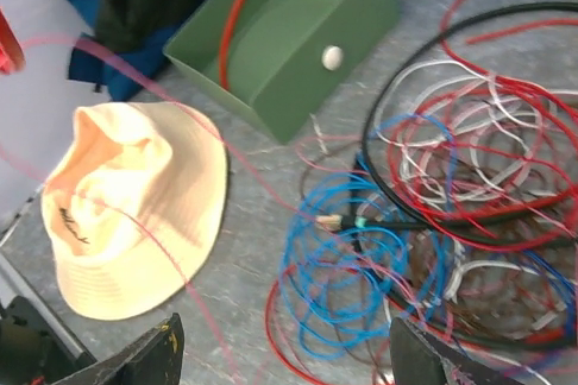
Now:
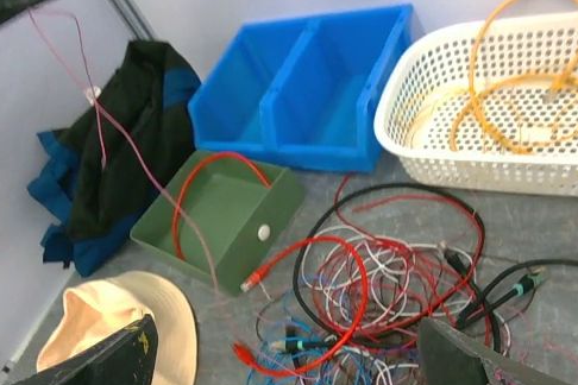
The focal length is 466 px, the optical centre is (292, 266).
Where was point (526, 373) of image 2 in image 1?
on the gripper
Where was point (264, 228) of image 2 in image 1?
[334, 53]
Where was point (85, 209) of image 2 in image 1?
[111, 8]
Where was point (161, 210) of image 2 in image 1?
[209, 22]
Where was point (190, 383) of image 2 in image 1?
[209, 244]
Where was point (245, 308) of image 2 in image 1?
[292, 160]
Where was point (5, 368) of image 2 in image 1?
[29, 199]
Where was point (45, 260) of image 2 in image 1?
[71, 78]
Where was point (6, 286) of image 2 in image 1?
[33, 106]
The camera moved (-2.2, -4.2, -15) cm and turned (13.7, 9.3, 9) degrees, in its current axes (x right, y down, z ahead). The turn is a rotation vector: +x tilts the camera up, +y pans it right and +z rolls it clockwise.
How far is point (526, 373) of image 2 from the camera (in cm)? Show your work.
Match in image 1: it moves with the camera, so can't triangulate
Estimated depth ≈ 9.7 cm
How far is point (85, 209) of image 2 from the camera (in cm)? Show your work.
Match in image 1: (111, 8)
Lens distortion: small
With the camera's turn undone = (111, 8) rotated by (-13.7, -9.3, -9) degrees = (9, 160)
Parallax in x = 9 − 85 = -76 px
Pixels from centre = 9 − 292 = -283 px
Depth = (focal length × move right − pixels from centre × move ahead) ÷ parallax = (466 × (-2.2) − (-283) × (-15)) ÷ (-76) = (-1025.2 − 4245) ÷ (-76) = -5270.2 ÷ (-76) = 69.3 cm
